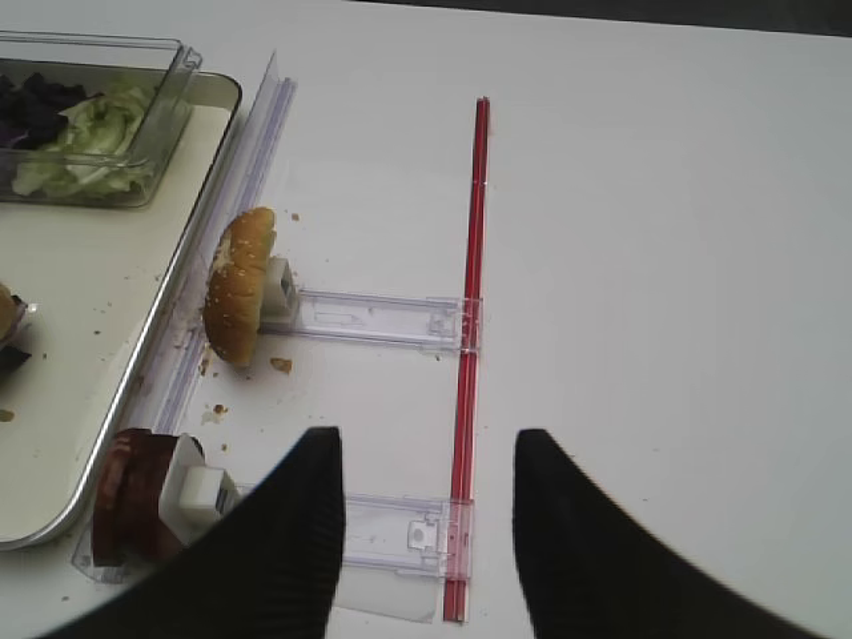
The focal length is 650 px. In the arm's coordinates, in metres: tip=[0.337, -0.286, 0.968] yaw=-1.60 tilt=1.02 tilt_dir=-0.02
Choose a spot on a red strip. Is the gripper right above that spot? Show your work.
Red strip: at (469, 332)
Spot straight below the gripper: below the picture
Gap right in the picture ≈ 0.025 m
Gap up in the picture ≈ 0.181 m
Picture right, in the arm's axes = (cos(yaw), sin(yaw)) = (cos(-1.60), sin(-1.60)) = (-0.029, -1.000)
Picture up, in the arm's axes = (-sin(yaw), cos(yaw)) = (1.000, -0.029)
Move = gap right × picture right + gap up × picture up = 0.025 × (-0.029, -1.000) + 0.181 × (1.000, -0.029) = (0.180, -0.030) m
New position = tip + move = (0.337, -0.286) + (0.180, -0.030) = (0.517, -0.316) m
Distance to move = √(0.180² + (-0.030)²) = 0.182 m
Lined up (within 0.02 m)? 0.182 ≥ 0.02, so no
